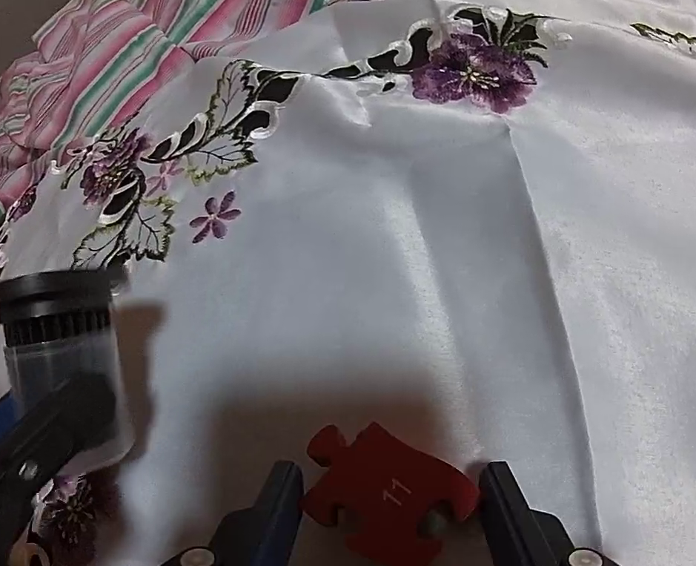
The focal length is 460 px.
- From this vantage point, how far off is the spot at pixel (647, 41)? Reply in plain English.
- I'd say 156 millimeters.
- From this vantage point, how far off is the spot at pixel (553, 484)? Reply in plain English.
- I'd say 106 millimeters.
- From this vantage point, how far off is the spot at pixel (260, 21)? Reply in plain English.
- I'd say 436 millimeters.
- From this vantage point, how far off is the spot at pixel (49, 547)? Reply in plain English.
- I'd say 146 millimeters.
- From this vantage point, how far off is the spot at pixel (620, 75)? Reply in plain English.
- I'd say 163 millimeters.
